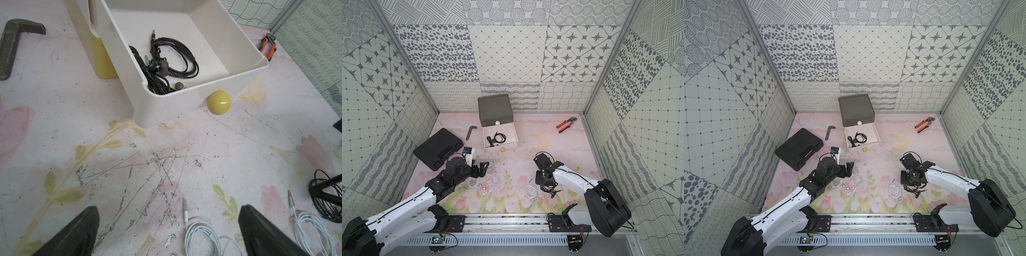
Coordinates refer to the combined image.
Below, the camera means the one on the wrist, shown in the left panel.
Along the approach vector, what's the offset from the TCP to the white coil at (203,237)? 5.8 cm
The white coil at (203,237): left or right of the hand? right
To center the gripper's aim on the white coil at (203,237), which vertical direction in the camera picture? down
